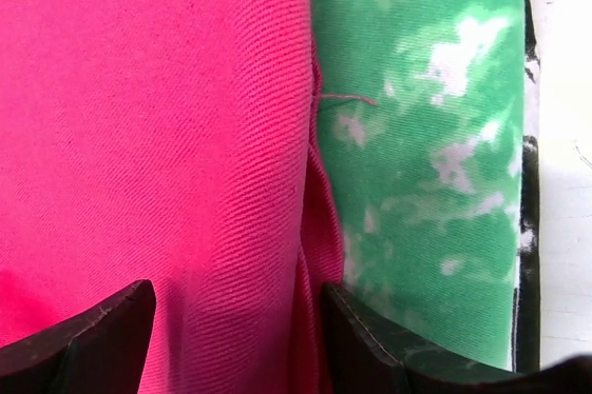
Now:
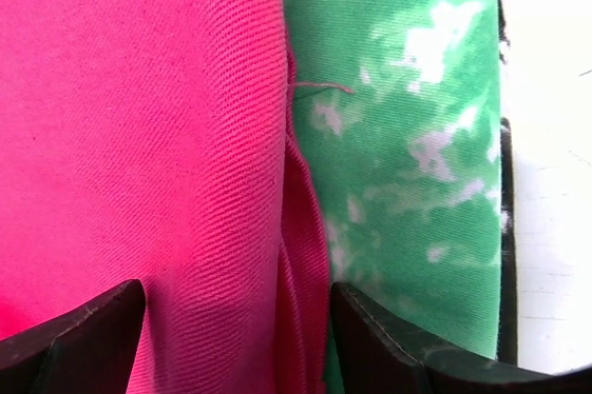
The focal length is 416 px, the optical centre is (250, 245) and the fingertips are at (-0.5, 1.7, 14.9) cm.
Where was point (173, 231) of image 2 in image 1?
[195, 235]
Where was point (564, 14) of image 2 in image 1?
out of view
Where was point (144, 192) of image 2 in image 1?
[170, 196]
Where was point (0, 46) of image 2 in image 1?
[43, 56]
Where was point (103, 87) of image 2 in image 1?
[136, 96]
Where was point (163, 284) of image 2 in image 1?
[181, 287]
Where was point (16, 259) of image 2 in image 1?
[46, 257]
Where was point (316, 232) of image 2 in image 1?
[330, 241]
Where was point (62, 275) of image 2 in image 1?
[89, 274]
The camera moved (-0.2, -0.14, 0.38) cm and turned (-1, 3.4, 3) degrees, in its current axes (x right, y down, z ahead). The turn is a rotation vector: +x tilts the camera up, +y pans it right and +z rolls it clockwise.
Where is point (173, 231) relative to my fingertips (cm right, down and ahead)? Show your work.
Same point in image 1: (195, 235)
Lens distortion: small
With the camera's turn undone = (195, 235) rotated by (1, -3.4, -3) degrees = (169, 231)
Parallax in x = 169 - 173 = -4 px, too small to triangulate
Estimated depth: about 12.8 cm
Right of the camera = (x - centre x) * depth / focal length = (173 - 250) * 12.8 / 416 = -2.4 cm
Down from the camera = (y - centre y) * depth / focal length = (231 - 245) * 12.8 / 416 = -0.4 cm
From the fingertips = (right, down, depth) - fingertips = (-2.4, -0.4, 12.8) - (-0.5, 1.7, 14.9) = (-1.9, -2.1, -2.1) cm
Would closing now pinch that exact spot? no
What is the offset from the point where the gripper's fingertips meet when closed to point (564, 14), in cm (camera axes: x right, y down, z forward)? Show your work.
Same point in image 1: out of view, so can't triangulate
Estimated depth: about 16.6 cm
Right of the camera: about 12.7 cm
Down from the camera: about -9.3 cm
From the fingertips = (right, down, depth) - fingertips = (12.7, -9.3, 16.6) - (-0.5, 1.7, 14.9) = (13.2, -11.0, 1.7) cm
Would closing now pinch that exact spot? no
